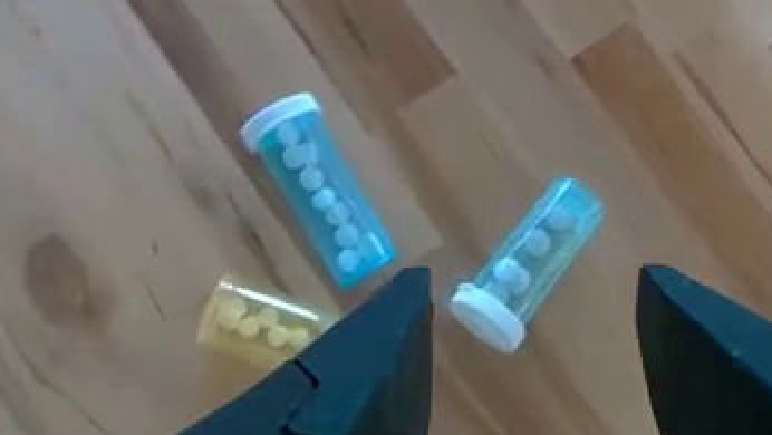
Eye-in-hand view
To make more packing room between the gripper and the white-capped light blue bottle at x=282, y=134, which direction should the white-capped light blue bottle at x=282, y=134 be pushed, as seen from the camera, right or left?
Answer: left
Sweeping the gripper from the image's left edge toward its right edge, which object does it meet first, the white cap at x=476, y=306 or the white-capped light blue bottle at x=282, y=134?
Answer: the white-capped light blue bottle
